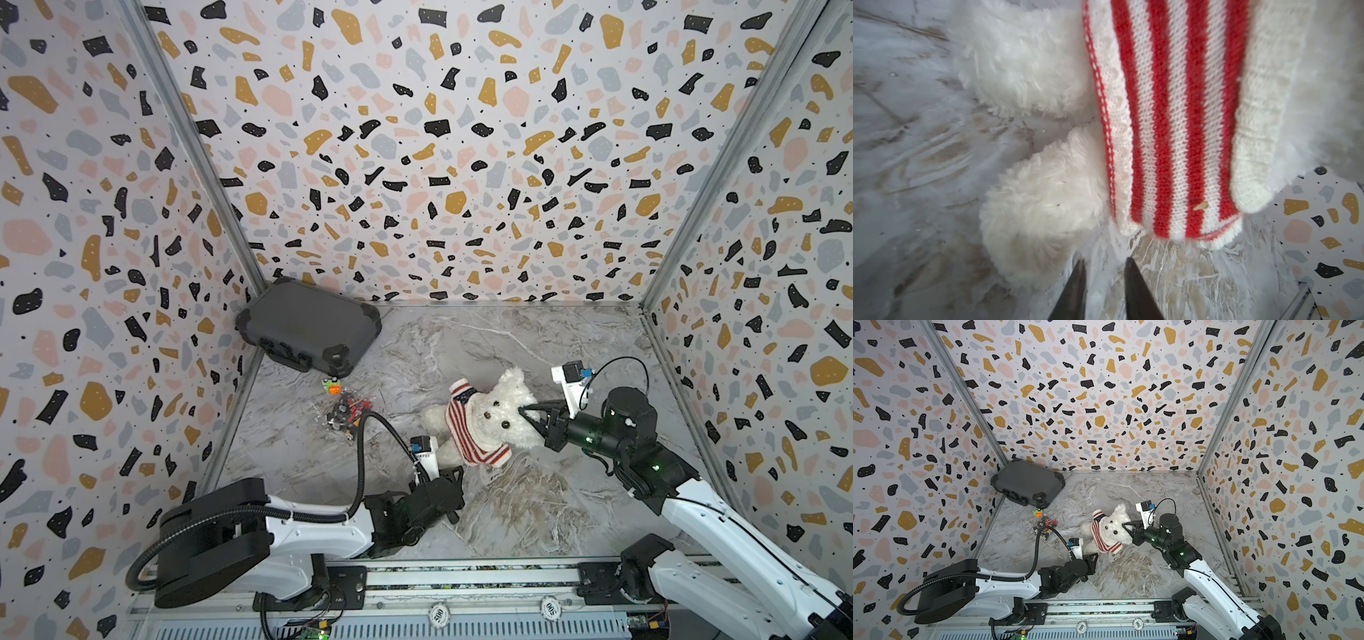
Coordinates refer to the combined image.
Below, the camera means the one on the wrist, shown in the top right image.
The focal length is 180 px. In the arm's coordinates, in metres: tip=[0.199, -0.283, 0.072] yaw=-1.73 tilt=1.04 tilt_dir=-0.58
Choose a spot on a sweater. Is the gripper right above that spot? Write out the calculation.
Sweater: pixel (1171, 124)
Where the gripper would land: (1056, 268)
Error right in the picture ≈ 0.005 m
Error up in the picture ≈ 0.059 m
Picture right, in the arm's axes = (cos(yaw), sin(yaw)) = (cos(-1.73), sin(-1.73)) = (-0.159, -0.987)
Picture up, in the arm's axes = (-sin(yaw), cos(yaw)) = (0.987, -0.159)
Move = error right × picture right + error up × picture up = 0.005 × (-0.159, -0.987) + 0.059 × (0.987, -0.159) = (0.057, -0.014) m
Target = tip + move = (0.199, -0.283) + (0.057, -0.014) = (0.256, -0.297) m
Distance to move = √(0.057² + (-0.014)²) = 0.059 m
Lined up (within 0.02 m)? 0.059 ≥ 0.02, so no
